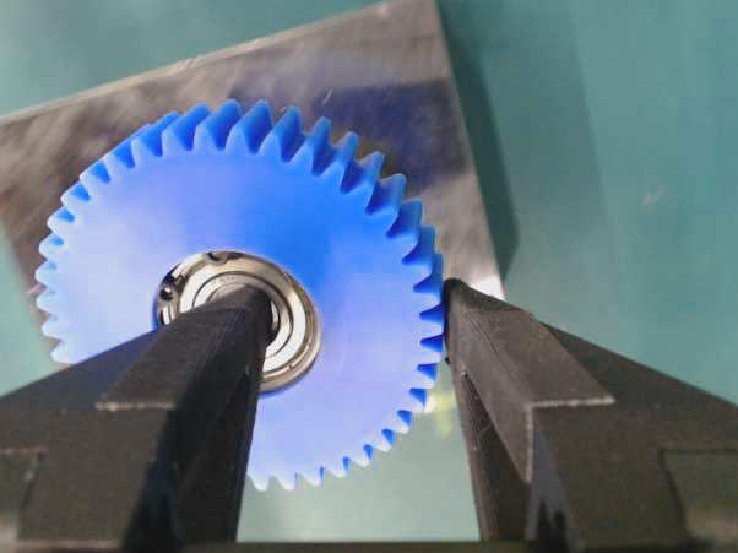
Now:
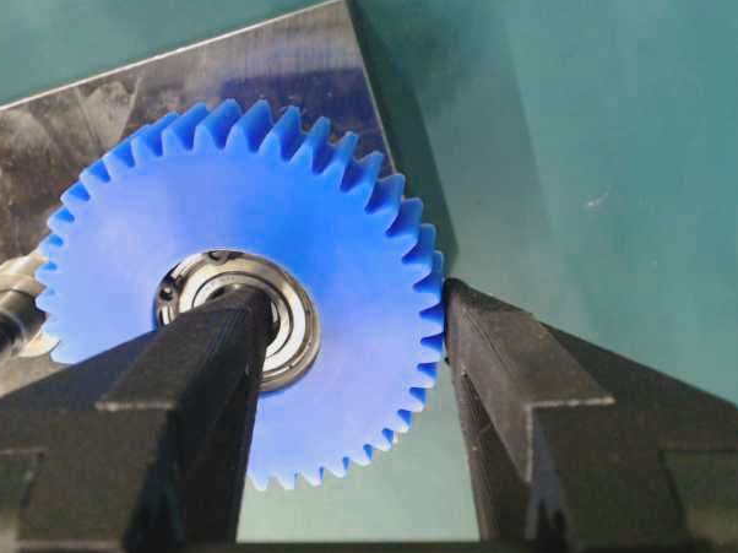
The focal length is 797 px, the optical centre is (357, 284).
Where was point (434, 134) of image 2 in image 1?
[503, 131]
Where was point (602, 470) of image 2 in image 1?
on the gripper
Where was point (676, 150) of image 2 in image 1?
[736, 153]
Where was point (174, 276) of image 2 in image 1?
moved
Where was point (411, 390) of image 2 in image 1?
moved
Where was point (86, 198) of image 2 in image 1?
moved
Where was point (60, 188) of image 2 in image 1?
hidden
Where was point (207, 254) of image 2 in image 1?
moved
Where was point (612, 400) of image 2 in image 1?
on the gripper
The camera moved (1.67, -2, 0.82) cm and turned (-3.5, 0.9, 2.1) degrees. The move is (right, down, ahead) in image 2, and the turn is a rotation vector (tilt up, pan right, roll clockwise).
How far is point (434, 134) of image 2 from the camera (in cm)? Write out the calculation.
In image 1: (503, 131)
Lens distortion: small
Without the rotation = (503, 131) rotated by (3.5, -0.9, -2.1) degrees = (485, 75)
Parallax in y = 75 - 134 = -59 px
Pixels from centre = 75 - 284 = -209 px
Depth = (focal length * move down - pixels from centre * move ahead) / parallax = (797 * (-2) - (-209) * 0.82) / (-59) = (-1594 - (-171.38)) / (-59) = -1422.62 / (-59) = 24.1 cm
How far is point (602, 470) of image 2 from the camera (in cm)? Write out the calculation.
In image 1: it moves with the camera, so can't triangulate
Depth ~ 7.8 cm
